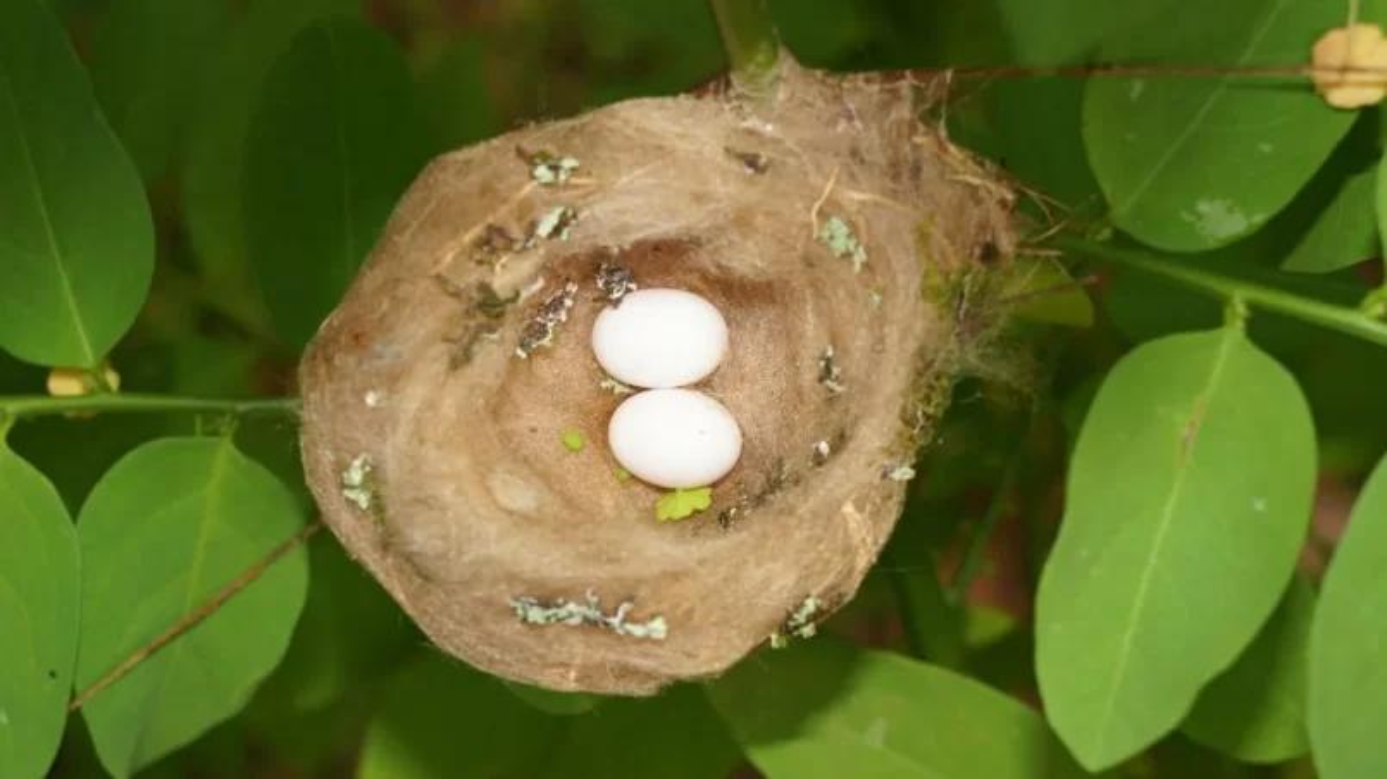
depth to the lichen patch on nest seen at (x=588, y=616)	7.1in
farther-by the surface at (x=273, y=161) vs the green leaf seen at (x=1170, y=538)	1.2in
camera depth of the small white egg seen at (x=660, y=338)	7.7in
